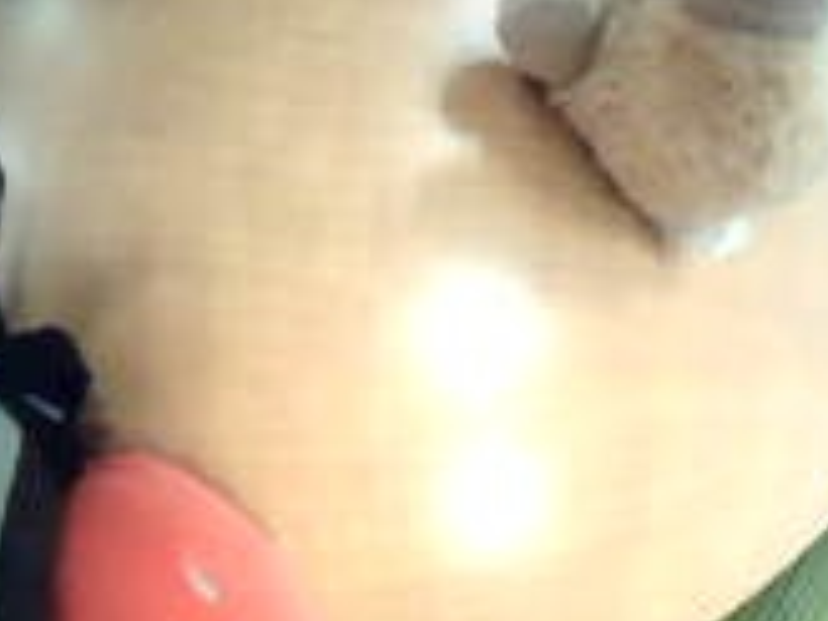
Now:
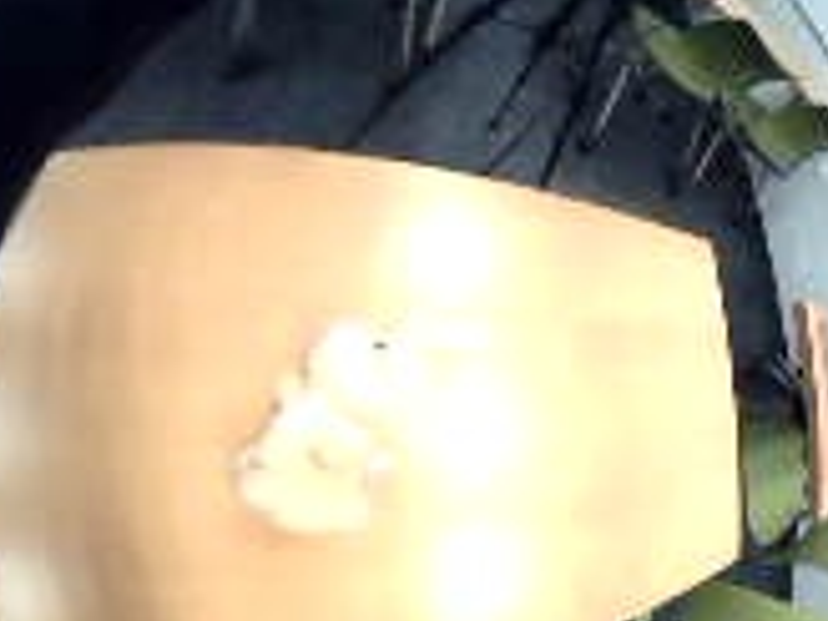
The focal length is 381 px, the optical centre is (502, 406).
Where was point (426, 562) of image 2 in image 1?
[770, 338]
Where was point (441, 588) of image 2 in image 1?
[775, 393]
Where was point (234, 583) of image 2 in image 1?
[412, 298]
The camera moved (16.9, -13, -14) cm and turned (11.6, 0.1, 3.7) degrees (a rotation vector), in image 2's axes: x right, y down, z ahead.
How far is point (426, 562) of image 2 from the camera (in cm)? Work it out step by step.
Match in image 1: (770, 338)
Lens distortion: too large to triangulate
Estimated depth ≈ 28.1 cm
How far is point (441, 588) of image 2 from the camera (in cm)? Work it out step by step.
Match in image 1: (775, 393)
Lens distortion: too large to triangulate
Estimated depth ≈ 28.5 cm
